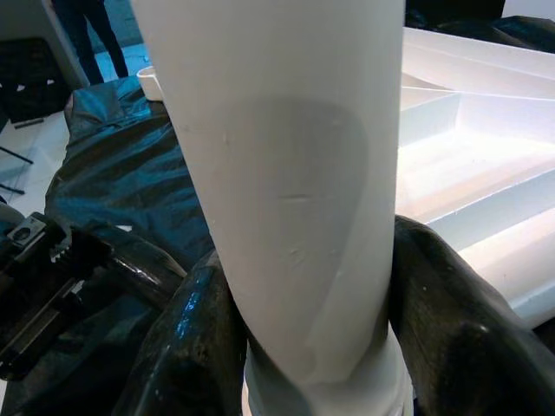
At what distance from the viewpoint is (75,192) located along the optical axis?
1.143ft

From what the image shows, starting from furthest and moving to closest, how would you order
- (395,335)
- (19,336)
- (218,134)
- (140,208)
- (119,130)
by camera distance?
(119,130) → (140,208) → (19,336) → (395,335) → (218,134)

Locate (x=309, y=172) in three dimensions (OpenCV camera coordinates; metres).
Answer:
(0.005, -0.005, 0.053)

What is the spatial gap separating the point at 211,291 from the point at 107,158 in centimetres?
38.7

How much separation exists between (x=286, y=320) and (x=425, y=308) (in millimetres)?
24

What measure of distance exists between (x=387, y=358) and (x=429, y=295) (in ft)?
0.078

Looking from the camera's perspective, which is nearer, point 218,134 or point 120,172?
point 218,134

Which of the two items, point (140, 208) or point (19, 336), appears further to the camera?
point (140, 208)

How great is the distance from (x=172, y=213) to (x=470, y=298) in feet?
0.933

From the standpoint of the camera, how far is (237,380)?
0.067m

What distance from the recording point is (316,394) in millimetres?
73

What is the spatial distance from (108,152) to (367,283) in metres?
0.414

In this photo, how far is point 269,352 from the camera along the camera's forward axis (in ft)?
0.228

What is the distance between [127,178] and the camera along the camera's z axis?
1.187 feet

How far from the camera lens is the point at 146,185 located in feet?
1.150

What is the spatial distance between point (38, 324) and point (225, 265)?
0.152 metres

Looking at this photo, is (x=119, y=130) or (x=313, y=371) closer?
(x=313, y=371)

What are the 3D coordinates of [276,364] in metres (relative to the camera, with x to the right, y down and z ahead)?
(0.000, 0.033, 0.071)

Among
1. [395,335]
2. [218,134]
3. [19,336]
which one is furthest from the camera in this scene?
[19,336]

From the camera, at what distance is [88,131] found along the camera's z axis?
18.11 inches

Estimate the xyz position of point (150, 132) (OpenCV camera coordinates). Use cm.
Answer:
(-16.5, -9.2, 45.1)

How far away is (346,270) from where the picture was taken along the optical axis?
0.198 feet

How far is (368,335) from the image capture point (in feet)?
0.231
